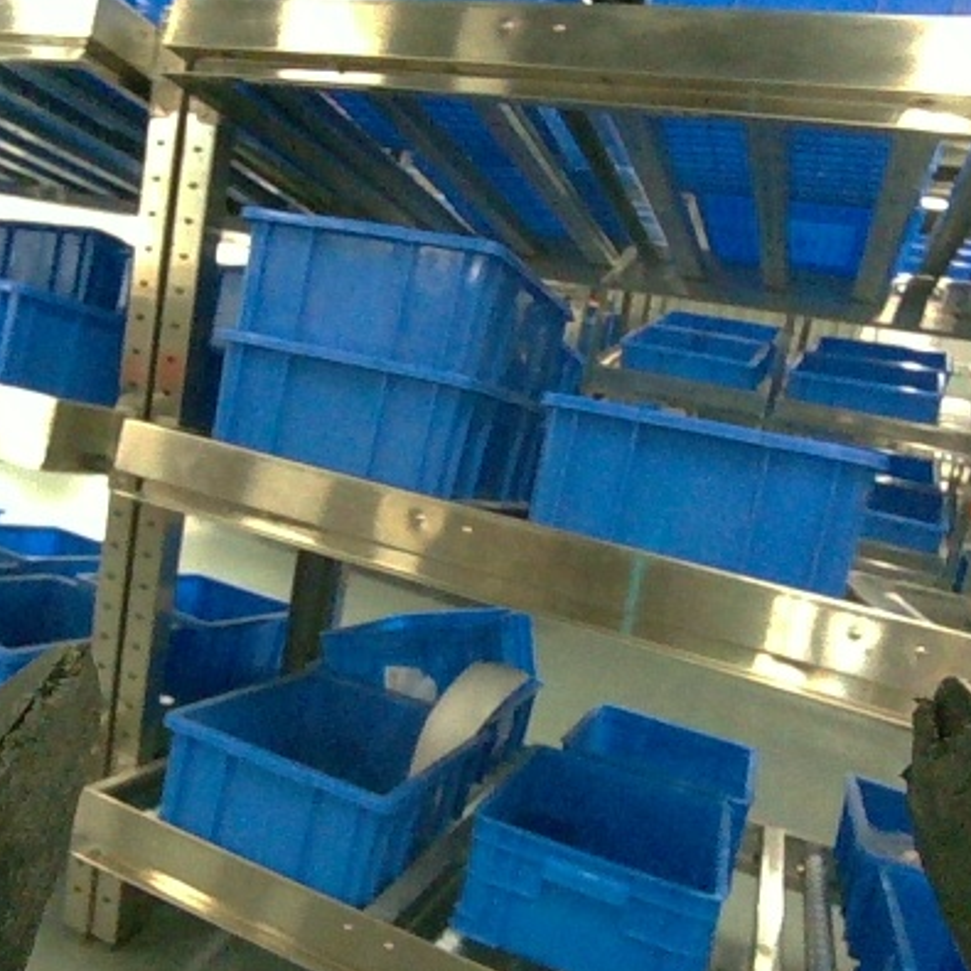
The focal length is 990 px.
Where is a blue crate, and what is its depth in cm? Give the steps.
Pixel: (716, 495)
Edges: (542, 461), (860, 525)
Apparent size = √((860 - 542)² + (525 - 461)²) = 324 px
Actual size ≈ 33.8 cm
Depth = focal length · actual size / apparent size = 990 · 33.8 / 324 = 103.3 cm
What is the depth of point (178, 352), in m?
1.444
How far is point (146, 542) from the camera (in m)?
1.504
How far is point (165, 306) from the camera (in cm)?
144.4
